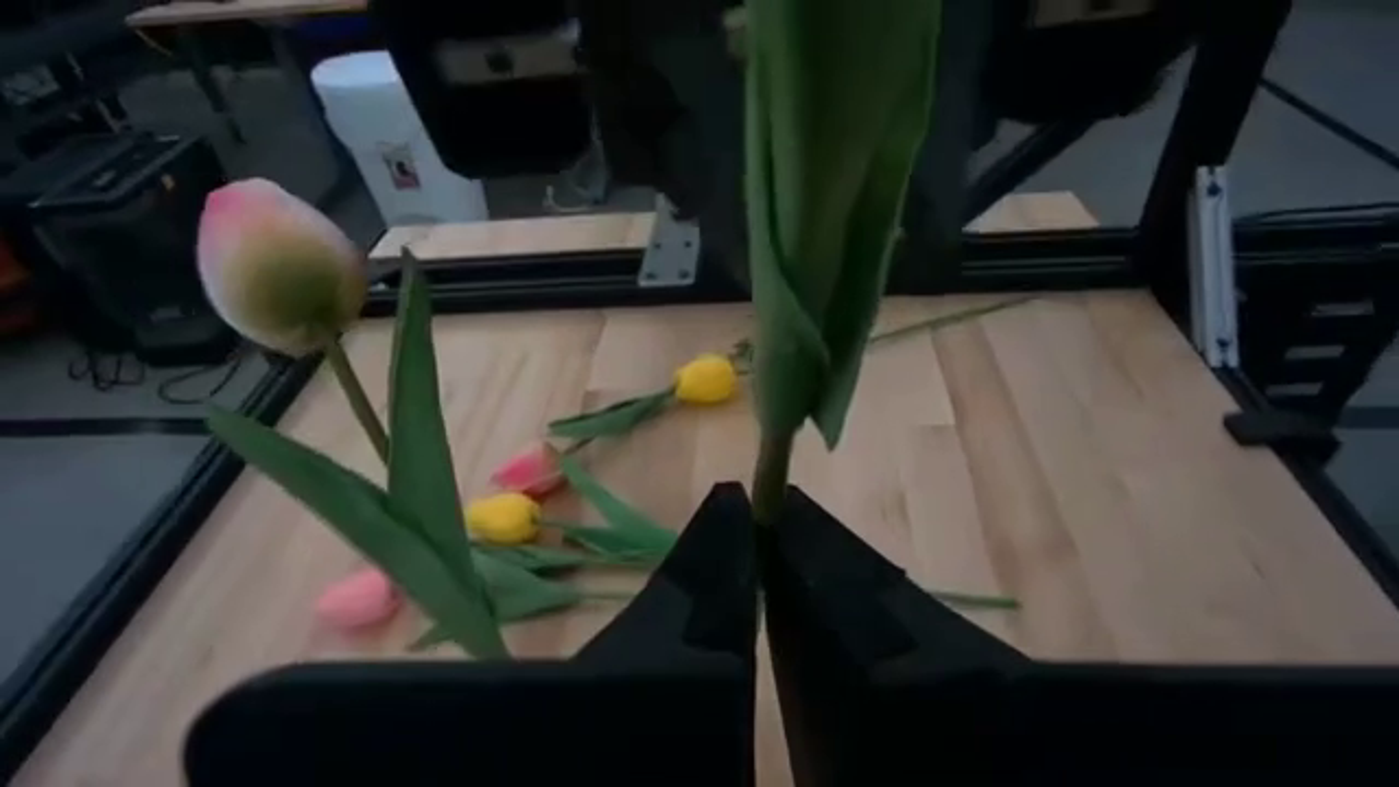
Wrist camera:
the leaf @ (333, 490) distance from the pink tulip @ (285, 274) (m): 0.053
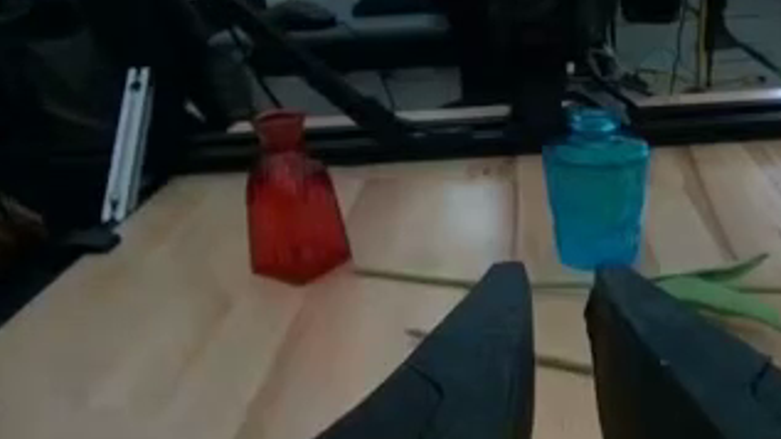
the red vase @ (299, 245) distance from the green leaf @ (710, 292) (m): 0.264
